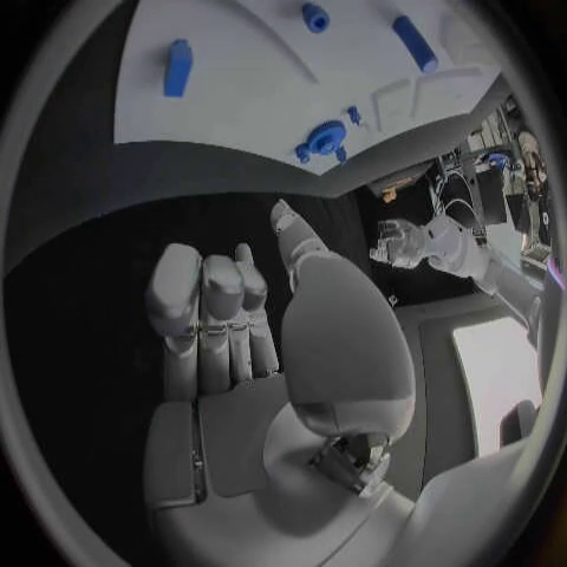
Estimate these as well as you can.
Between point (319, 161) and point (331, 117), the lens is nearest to point (331, 117).
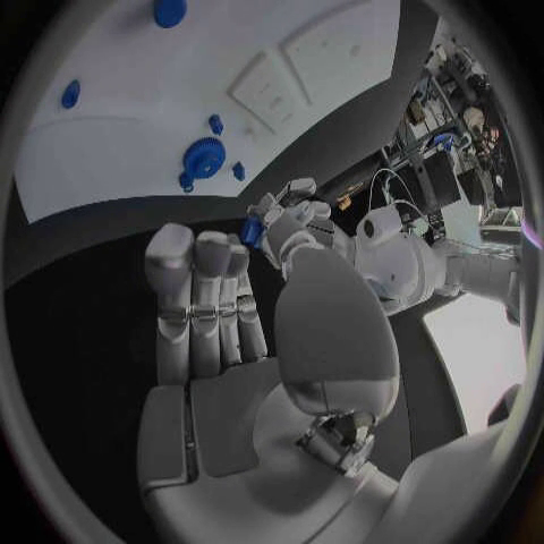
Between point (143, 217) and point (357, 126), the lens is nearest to point (143, 217).
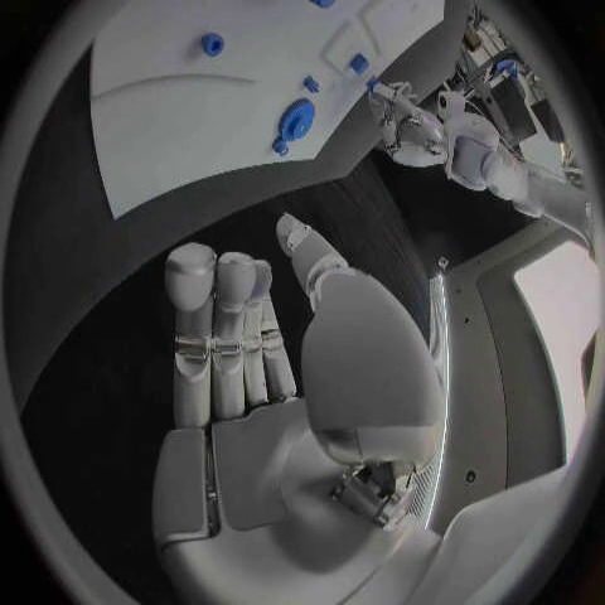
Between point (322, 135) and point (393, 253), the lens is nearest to point (322, 135).
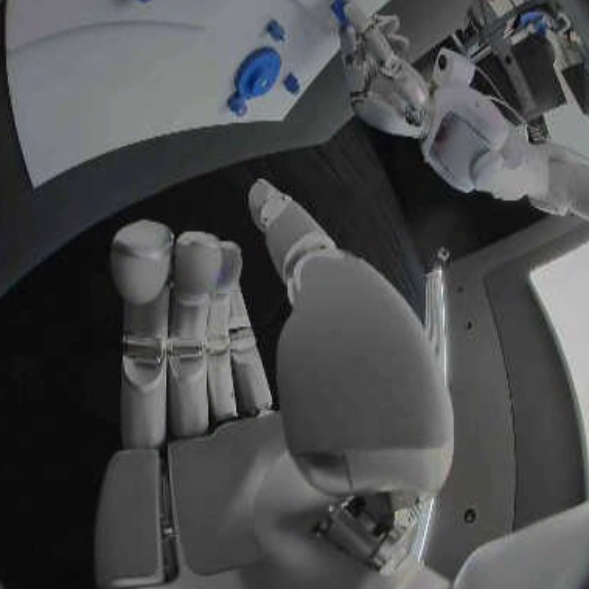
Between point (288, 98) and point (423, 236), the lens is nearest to point (288, 98).
